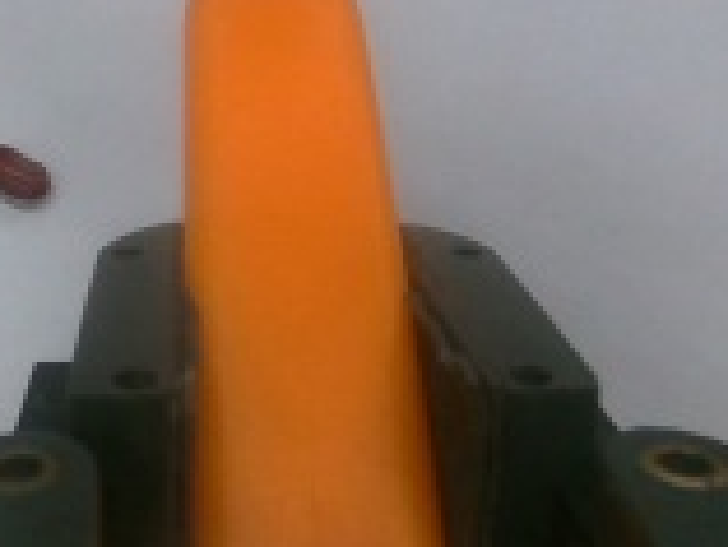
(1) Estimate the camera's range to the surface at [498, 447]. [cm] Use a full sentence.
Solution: In camera coordinates, the surface at [498, 447] has a depth of 7.7 centimetres.
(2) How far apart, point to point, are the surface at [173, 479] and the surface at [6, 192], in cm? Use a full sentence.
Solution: As the crow flies, the surface at [173, 479] to the surface at [6, 192] is 11.9 centimetres.
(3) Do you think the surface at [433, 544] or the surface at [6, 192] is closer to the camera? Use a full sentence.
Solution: In this photo, of the surface at [433, 544] and the surface at [6, 192], the one closer to the camera is the surface at [433, 544].
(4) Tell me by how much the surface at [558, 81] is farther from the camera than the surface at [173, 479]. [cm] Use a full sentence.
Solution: The surface at [558, 81] is farther from the camera than the surface at [173, 479] by 13.6 centimetres.
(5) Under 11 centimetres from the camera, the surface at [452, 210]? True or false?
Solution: False
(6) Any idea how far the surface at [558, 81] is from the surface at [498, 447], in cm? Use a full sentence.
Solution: The surface at [558, 81] and the surface at [498, 447] sit about 14.8 centimetres from each other.
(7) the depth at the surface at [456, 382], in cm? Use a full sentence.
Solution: From the viewpoint of this photo, the surface at [456, 382] is 8.2 centimetres away.
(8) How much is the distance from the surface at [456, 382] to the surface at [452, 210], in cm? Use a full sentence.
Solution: The real-world distance between the surface at [456, 382] and the surface at [452, 210] is approximately 11.2 centimetres.
